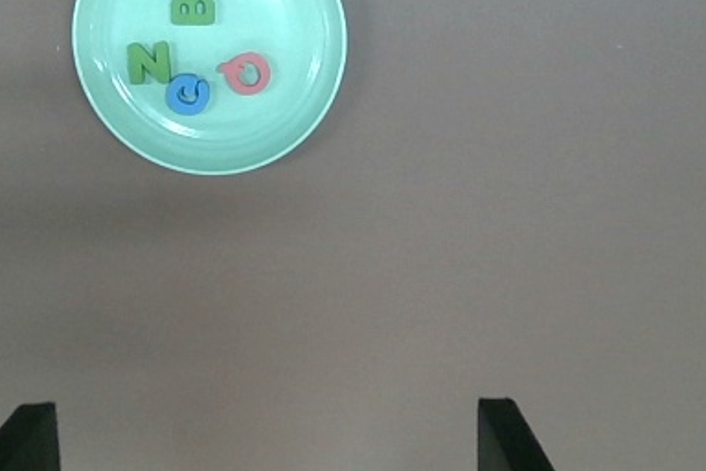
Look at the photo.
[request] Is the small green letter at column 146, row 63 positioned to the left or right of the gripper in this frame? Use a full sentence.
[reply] The side of the gripper that the small green letter at column 146, row 63 is on is the left.
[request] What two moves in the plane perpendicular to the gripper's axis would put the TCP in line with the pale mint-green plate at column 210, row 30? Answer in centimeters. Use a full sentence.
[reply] The sideways and vertical offset from the gripper's axis to the pale mint-green plate at column 210, row 30 is 6.4 cm left and 10.8 cm up.
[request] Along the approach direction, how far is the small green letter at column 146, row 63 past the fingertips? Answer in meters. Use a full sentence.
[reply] For the fingertips to be even with the small green letter at column 146, row 63, the arm must advance 0.383 m.
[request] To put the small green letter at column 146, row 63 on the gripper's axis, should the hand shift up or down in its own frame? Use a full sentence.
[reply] To aim directly at the small green letter at column 146, row 63, the end effector must shift, in its own frame, up.
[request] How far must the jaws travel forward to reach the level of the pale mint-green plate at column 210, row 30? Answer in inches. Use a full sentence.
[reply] The forward offset of the pale mint-green plate at column 210, row 30 from the gripper's fingertips along the gripper's axis is 15.1 in.
